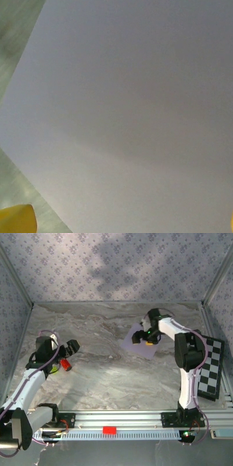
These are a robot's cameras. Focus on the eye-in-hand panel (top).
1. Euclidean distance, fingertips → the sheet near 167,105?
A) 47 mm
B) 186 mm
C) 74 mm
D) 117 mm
A) 47 mm
